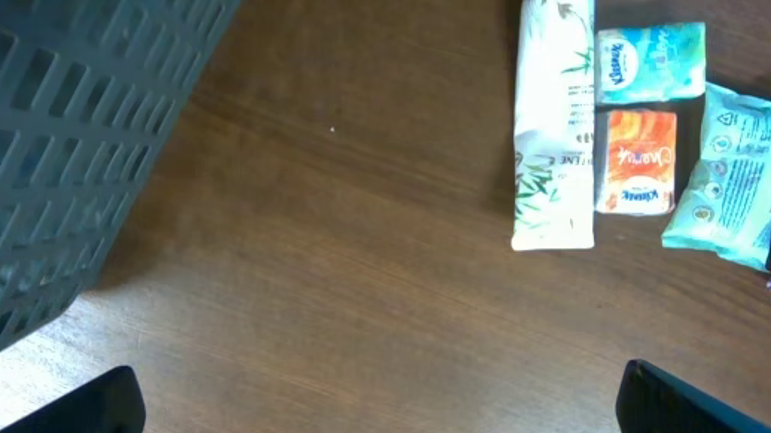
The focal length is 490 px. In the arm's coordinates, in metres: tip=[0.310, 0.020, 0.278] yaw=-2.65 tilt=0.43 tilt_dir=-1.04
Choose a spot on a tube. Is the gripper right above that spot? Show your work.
Tube: at (555, 46)
Spot straight below the gripper: (389, 251)
Offset right in the image ≈ 0.111 m
Offset up in the image ≈ 0.147 m
Image right, in the arm's axes = (cos(yaw), sin(yaw)) = (cos(-2.65), sin(-2.65)) = (-0.882, -0.472)
Image up, in the arm's axes = (-sin(yaw), cos(yaw)) = (0.472, -0.882)
Move = offset right · image right + offset up · image up = 0.111 · (-0.882, -0.472) + 0.147 · (0.472, -0.882) = (-0.029, -0.182) m
Target = tip + move = (0.310, 0.020) + (-0.029, -0.182) = (0.281, -0.162) m
Distance to move = √((-0.029)² + (-0.182)²) = 0.184 m
Lined up (within 0.02 m)? 0.184 ≥ 0.02, so no
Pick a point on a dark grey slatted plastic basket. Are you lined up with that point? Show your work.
Dark grey slatted plastic basket: at (63, 39)
Spot straight below the gripper: (389, 251)
Offset right in the image ≈ -0.136 m
Offset up in the image ≈ 0.104 m
Image right, in the arm's axes = (cos(yaw), sin(yaw)) = (cos(-2.65), sin(-2.65)) = (-0.882, -0.472)
Image up, in the arm's axes = (-sin(yaw), cos(yaw)) = (0.472, -0.882)
Move = offset right · image right + offset up · image up = -0.136 · (-0.882, -0.472) + 0.104 · (0.472, -0.882) = (0.169, -0.028) m
Target = tip + move = (0.310, 0.020) + (0.169, -0.028) = (0.479, -0.008) m
Distance to move = √(0.169² + (-0.028)²) = 0.171 m
Lined up (within 0.02 m)? 0.171 ≥ 0.02, so no
